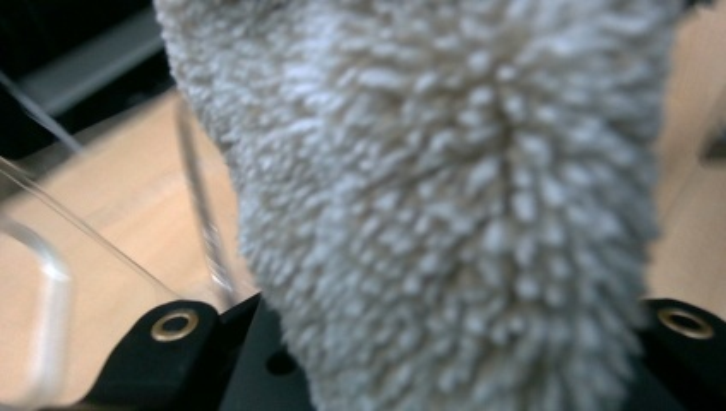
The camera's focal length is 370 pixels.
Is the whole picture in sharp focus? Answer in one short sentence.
No, much of the picture is blurry, including the background.

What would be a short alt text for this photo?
Fluffy pale fabric close to a gripper camera

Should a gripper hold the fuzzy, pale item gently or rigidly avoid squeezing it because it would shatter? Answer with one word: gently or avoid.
Gently

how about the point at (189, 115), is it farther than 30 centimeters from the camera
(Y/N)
Y

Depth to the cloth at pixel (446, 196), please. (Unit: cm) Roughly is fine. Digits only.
6

